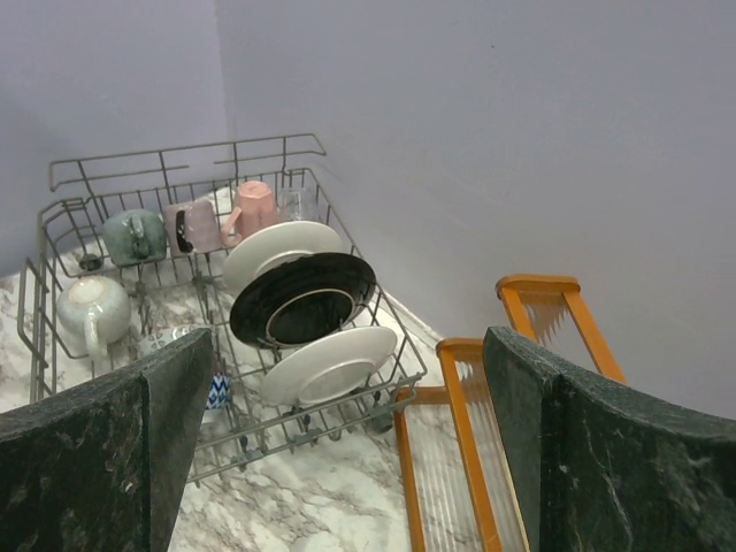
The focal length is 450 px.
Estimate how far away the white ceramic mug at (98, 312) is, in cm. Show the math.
Real size ≈ 10.3 cm
Edges: (74, 284), (120, 338)
Apparent size = √((120 - 74)² + (338 - 284)²) = 71 px
Depth = focal length · real size / apparent size = 450 · 10.3 / 71 = 65.3 cm
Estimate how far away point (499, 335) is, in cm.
13.3
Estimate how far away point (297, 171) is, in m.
0.923
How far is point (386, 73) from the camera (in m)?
0.677
